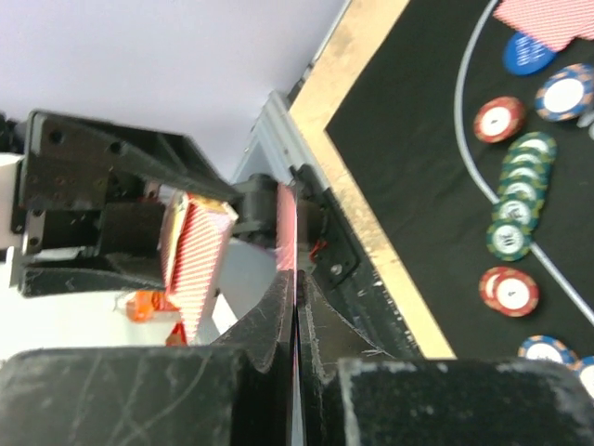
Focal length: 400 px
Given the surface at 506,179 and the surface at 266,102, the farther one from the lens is the surface at 266,102.
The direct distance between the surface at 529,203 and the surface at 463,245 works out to 79 mm.
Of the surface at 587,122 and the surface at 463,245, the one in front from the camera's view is the surface at 587,122.
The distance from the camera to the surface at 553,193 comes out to 347 mm.
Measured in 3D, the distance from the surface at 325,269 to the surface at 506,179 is 279 mm.
